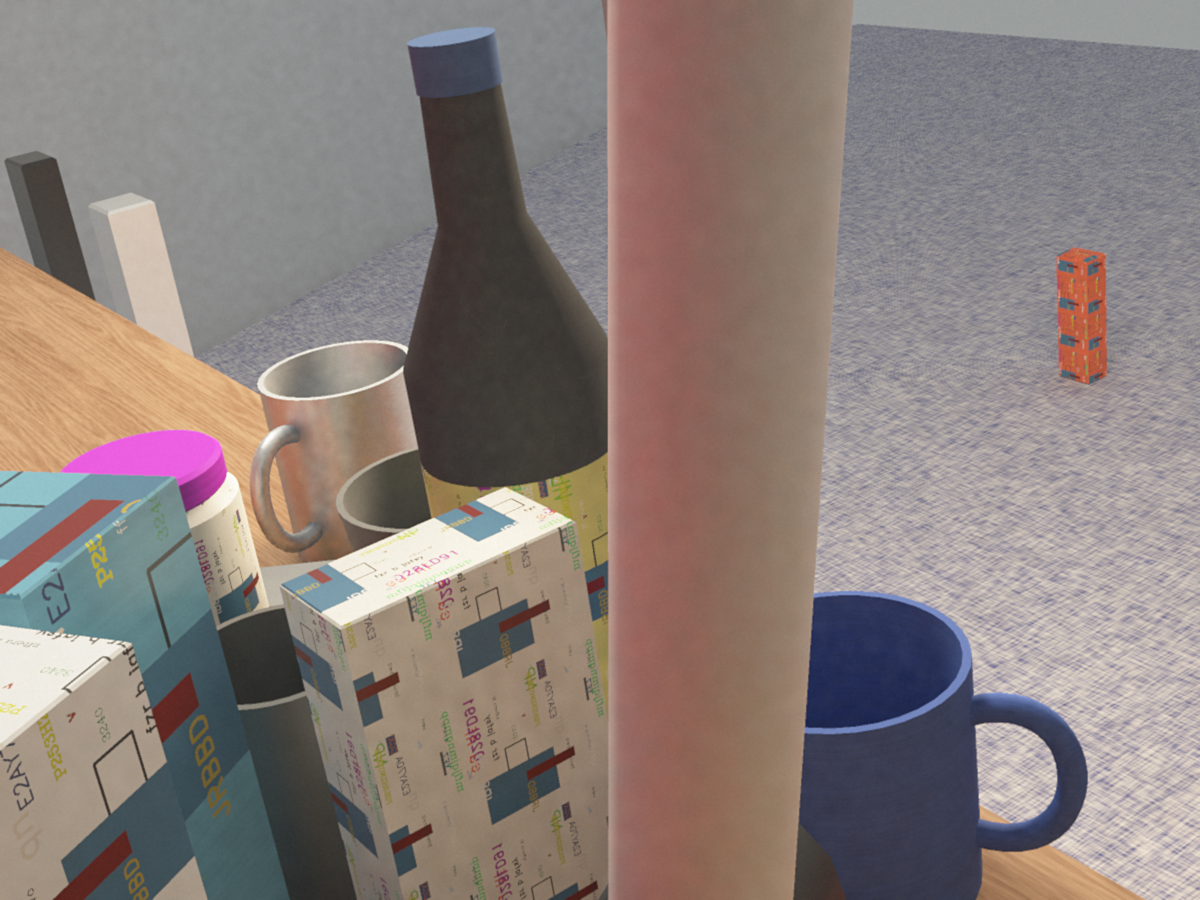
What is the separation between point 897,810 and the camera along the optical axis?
0.522m

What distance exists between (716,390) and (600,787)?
0.291m

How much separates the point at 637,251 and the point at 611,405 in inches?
1.40

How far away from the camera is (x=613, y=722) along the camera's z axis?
0.339 metres

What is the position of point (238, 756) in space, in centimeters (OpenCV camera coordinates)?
(-11.2, 9.5, 49.7)

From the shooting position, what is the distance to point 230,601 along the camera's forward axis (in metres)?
0.675

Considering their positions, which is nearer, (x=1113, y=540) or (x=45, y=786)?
(x=45, y=786)

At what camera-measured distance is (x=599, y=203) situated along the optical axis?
15.392 ft

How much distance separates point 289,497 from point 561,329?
340 mm

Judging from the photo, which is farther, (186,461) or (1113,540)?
(1113,540)

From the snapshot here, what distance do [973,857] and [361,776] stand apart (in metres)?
0.214

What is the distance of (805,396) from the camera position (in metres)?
0.295

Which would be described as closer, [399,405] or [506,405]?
[506,405]

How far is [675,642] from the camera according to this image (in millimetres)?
314

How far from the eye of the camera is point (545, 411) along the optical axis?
22.09 inches

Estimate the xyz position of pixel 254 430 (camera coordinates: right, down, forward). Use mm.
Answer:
(-229, -13, 1066)

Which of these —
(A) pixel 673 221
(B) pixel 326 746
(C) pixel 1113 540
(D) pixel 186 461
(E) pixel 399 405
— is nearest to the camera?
(A) pixel 673 221

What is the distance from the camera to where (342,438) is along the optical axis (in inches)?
32.55

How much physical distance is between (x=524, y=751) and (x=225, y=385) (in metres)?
0.691

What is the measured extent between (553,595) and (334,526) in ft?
1.168

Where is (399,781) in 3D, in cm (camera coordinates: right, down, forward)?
(-6.2, 10.2, 49.7)

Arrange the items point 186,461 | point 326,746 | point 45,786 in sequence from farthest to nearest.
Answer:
point 186,461 → point 326,746 → point 45,786

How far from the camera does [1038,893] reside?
56.1 centimetres
